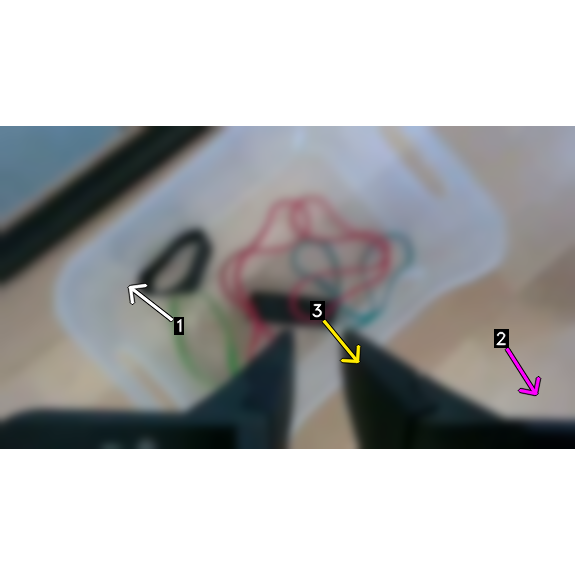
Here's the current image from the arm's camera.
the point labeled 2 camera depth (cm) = 26
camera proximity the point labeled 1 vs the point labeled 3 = point labeled 3
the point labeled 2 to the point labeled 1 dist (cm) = 31
